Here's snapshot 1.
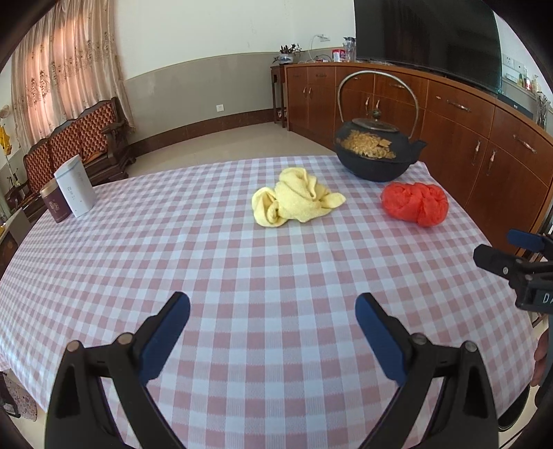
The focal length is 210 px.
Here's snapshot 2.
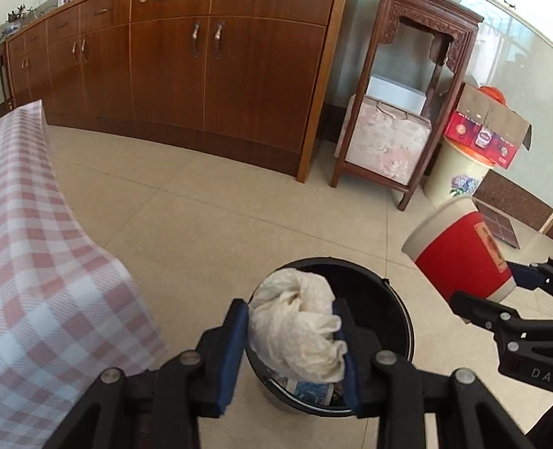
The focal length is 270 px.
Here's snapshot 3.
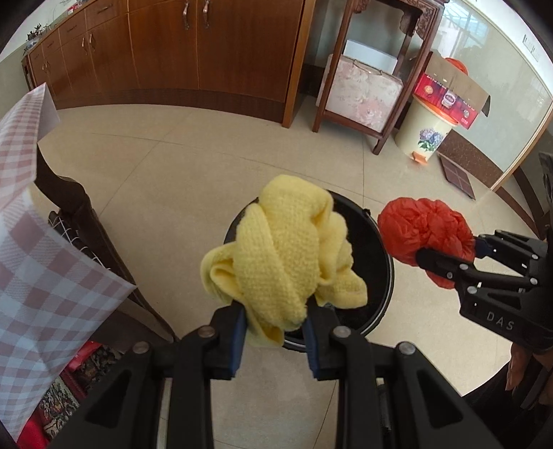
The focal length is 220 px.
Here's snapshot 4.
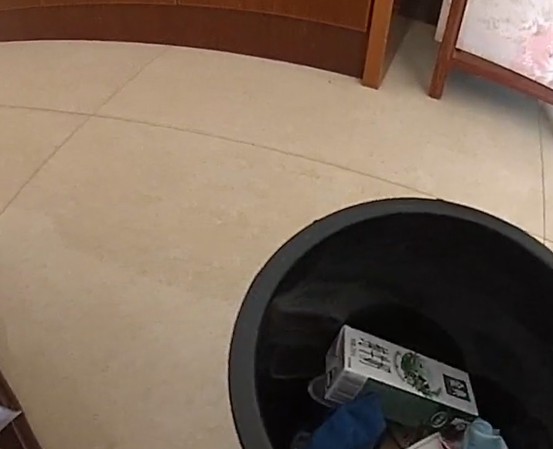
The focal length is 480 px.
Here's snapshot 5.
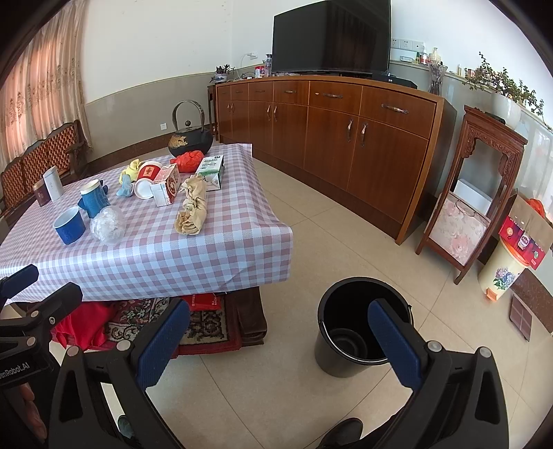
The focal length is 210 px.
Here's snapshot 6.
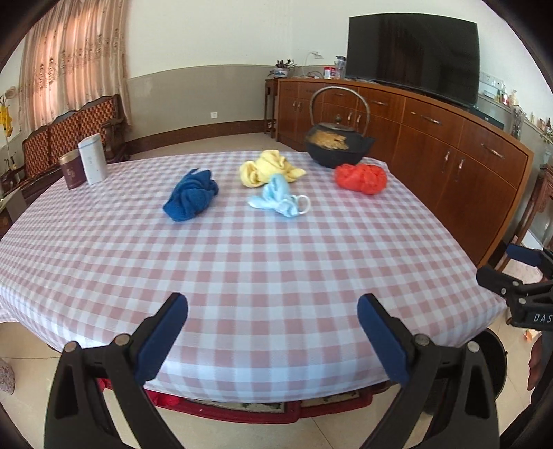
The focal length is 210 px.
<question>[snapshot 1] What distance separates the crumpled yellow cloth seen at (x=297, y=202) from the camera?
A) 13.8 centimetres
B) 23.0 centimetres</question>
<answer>B) 23.0 centimetres</answer>
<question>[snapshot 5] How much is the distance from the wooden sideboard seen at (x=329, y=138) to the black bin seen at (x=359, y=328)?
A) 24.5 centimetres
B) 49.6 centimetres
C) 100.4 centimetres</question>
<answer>C) 100.4 centimetres</answer>
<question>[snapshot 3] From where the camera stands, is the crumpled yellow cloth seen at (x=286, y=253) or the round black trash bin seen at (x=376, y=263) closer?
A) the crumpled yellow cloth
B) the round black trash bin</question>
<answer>A) the crumpled yellow cloth</answer>
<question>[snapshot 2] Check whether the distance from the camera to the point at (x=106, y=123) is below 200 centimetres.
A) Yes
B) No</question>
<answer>A) Yes</answer>
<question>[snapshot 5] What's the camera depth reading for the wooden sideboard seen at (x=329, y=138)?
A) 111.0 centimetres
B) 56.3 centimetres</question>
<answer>A) 111.0 centimetres</answer>
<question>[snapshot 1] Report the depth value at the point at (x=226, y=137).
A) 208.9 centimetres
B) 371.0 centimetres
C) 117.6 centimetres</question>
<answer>A) 208.9 centimetres</answer>
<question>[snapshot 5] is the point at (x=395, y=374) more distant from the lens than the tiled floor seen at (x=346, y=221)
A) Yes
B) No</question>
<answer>B) No</answer>
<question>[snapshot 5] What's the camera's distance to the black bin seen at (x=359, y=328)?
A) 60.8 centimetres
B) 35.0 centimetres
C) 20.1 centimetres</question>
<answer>A) 60.8 centimetres</answer>
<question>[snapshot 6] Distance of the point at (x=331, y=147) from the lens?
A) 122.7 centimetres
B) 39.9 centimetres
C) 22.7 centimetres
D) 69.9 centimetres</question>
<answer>B) 39.9 centimetres</answer>
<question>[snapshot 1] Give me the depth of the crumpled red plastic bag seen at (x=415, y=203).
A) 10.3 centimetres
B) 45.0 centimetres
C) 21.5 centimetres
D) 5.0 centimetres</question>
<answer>C) 21.5 centimetres</answer>
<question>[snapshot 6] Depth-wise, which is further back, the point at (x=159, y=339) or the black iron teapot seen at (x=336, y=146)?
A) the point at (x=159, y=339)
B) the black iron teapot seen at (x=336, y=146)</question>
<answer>B) the black iron teapot seen at (x=336, y=146)</answer>
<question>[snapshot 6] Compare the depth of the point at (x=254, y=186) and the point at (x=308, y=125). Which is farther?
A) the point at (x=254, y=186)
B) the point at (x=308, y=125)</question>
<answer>B) the point at (x=308, y=125)</answer>
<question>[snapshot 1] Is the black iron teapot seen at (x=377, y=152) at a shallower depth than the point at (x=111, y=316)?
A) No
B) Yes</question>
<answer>A) No</answer>
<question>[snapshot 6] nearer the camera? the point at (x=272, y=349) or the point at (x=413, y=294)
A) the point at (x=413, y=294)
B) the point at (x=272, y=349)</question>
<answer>B) the point at (x=272, y=349)</answer>
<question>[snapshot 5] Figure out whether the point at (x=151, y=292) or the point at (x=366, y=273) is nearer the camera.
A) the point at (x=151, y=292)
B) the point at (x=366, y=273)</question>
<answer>A) the point at (x=151, y=292)</answer>
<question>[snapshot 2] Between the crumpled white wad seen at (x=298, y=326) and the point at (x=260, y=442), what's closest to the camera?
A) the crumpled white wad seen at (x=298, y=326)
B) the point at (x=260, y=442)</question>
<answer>A) the crumpled white wad seen at (x=298, y=326)</answer>
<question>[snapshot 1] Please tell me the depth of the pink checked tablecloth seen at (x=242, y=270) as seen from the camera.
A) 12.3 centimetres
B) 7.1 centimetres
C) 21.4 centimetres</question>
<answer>C) 21.4 centimetres</answer>
